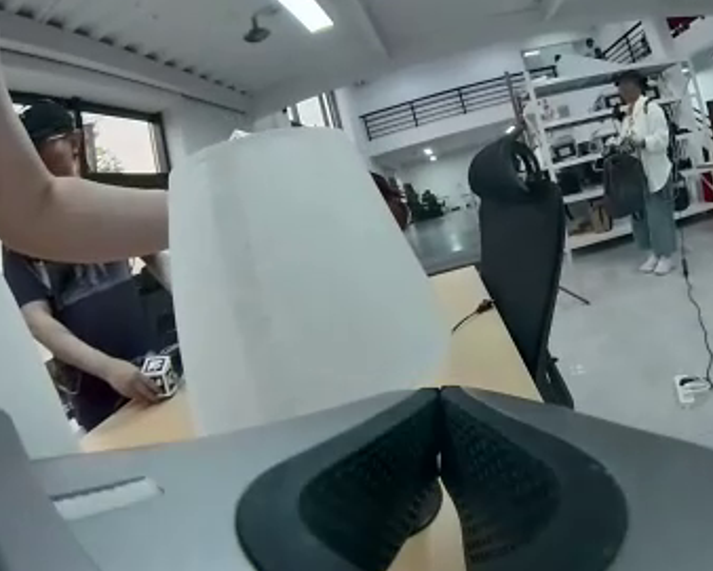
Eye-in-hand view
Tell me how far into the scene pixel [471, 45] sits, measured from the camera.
Pixel [471, 45] sits about 290.8 cm away.
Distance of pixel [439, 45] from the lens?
It's about 302.0 cm away.
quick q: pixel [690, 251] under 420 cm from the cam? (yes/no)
Yes.
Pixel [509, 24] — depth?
It's 265.8 cm away.
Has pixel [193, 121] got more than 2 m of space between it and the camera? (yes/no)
Yes.
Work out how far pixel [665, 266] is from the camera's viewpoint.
Its depth is about 174.2 cm.
